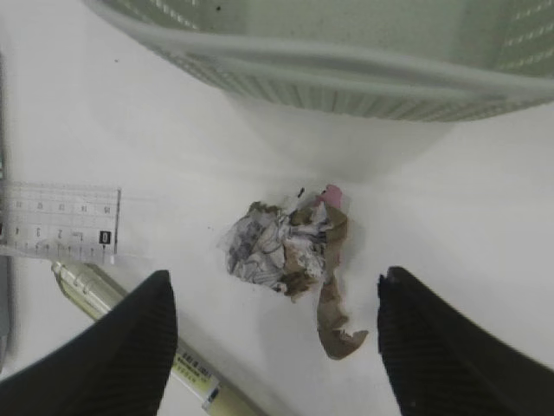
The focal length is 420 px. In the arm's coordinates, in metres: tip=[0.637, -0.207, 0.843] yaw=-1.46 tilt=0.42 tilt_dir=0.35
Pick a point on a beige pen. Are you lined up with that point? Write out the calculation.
Beige pen: at (85, 285)
Going straight down, the gripper lands at: (284, 255)
Gap right in the image ≈ -0.081 m
Gap up in the image ≈ -0.013 m
Image right, in the arm's axes = (cos(yaw), sin(yaw)) = (cos(-1.46), sin(-1.46)) = (0.111, -0.994)
Image up, in the arm's axes = (-sin(yaw), cos(yaw)) = (0.994, 0.111)
Move = gap right × image right + gap up × image up = -0.081 × (0.111, -0.994) + (-0.013) × (0.994, 0.111) = (-0.022, 0.079) m
New position = tip + move = (0.637, -0.207) + (-0.022, 0.079) = (0.615, -0.128) m
Length of the move = √((-0.022)² + 0.079²) = 0.082 m
Lined up (within 0.02 m)? 0.082 ≥ 0.02, so no
